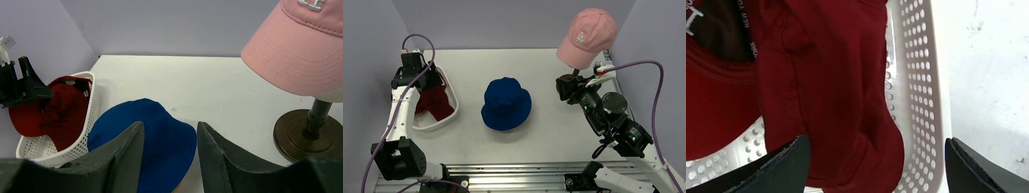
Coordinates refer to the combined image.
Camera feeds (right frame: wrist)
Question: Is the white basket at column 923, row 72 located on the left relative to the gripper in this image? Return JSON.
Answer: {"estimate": false}

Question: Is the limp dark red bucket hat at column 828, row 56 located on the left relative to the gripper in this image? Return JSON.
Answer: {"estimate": true}

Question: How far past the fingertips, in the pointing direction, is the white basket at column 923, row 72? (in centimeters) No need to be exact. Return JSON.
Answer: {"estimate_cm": 13}

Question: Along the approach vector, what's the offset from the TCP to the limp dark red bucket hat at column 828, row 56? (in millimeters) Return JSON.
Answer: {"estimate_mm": 61}

